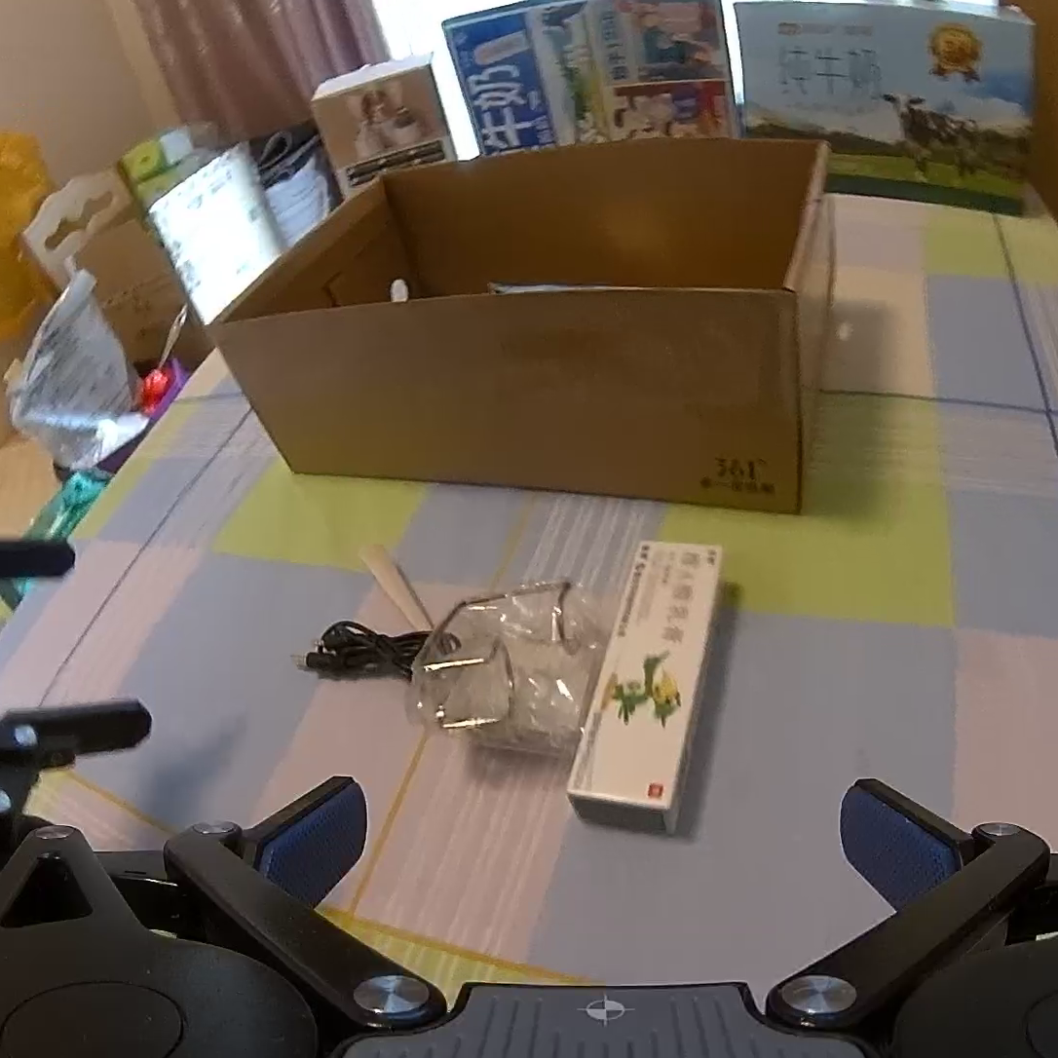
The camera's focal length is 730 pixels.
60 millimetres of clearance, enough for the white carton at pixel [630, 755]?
Yes.
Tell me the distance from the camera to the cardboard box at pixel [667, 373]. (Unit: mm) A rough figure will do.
305
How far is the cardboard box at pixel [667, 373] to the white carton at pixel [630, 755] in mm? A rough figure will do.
162
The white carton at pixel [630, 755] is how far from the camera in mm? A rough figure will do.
258
